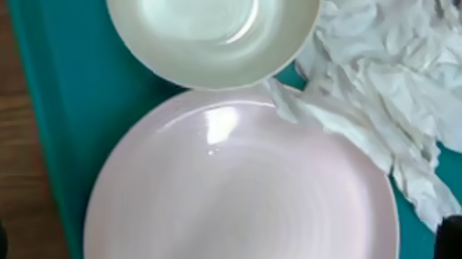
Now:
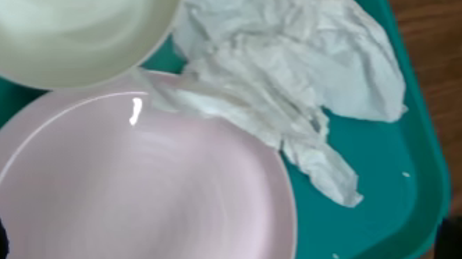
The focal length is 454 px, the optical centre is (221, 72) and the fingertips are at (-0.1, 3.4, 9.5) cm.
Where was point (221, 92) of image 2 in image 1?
[343, 110]
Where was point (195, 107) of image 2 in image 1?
[319, 121]
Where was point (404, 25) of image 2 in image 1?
out of view
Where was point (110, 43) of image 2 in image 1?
[240, 54]
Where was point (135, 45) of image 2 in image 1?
[267, 58]
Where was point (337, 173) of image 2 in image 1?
[444, 205]
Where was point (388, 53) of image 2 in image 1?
out of view
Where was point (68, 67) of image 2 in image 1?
[206, 70]
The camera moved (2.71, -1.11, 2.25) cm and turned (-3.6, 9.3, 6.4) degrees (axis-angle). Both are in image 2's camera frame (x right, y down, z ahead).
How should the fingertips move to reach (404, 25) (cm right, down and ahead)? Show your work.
Match in image 1: out of view, so can't triangulate
Depth by eye ≈ 31.9 cm
Right of the camera = (x − centre x) × depth / focal length = (404 − 221) × 31.9 / 454 = 12.9 cm
Down from the camera = (y − centre y) × depth / focal length = (25 − 72) × 31.9 / 454 = -3.3 cm
From the fingertips = (right, down, depth) − fingertips = (12.9, -3.3, 31.9) − (-0.1, 3.4, 9.5) = (13.0, -6.7, 22.4) cm
Would closing now pinch that exact spot? no
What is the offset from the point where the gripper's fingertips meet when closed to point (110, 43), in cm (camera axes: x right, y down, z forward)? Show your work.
Match in image 1: (240, 54)
Lens distortion: small
Corrected for the turn = (240, 54) rotated by (3.6, -9.3, -6.4) degrees = (162, 27)
Shift in x = 162 − 110 = 52 px
Pixels from centre = 162 − 221 = -59 px
Depth = (focal length × move right − pixels from centre × move ahead) / shift = (454 × 2.71 − (-59) × 2.25) / 52 = (1230.34 − (-132.75)) / 52 = 1363.09 / 52 = 26.2 cm
Right of the camera = (x − centre x) × depth / focal length = (110 − 221) × 26.2 / 454 = -6.4 cm
Down from the camera = (y − centre y) × depth / focal length = (43 − 72) × 26.2 / 454 = -1.7 cm
From the fingertips = (right, down, depth) − fingertips = (-6.4, -1.7, 26.2) − (-0.1, 3.4, 9.5) = (-6.3, -5.1, 16.7) cm
Would closing now pinch that exact spot? no
